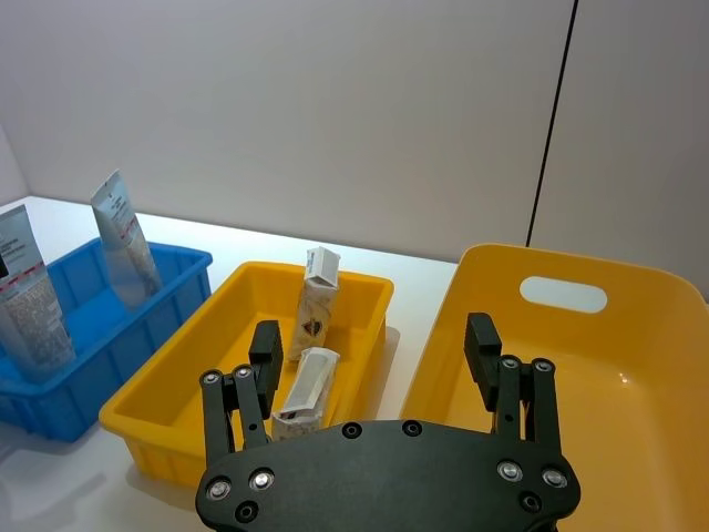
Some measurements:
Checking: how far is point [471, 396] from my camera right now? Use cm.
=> 42.4
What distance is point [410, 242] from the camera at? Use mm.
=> 661
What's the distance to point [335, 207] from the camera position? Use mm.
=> 668
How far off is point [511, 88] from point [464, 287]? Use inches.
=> 10.0
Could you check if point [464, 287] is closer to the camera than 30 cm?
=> no
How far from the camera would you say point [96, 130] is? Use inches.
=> 28.1
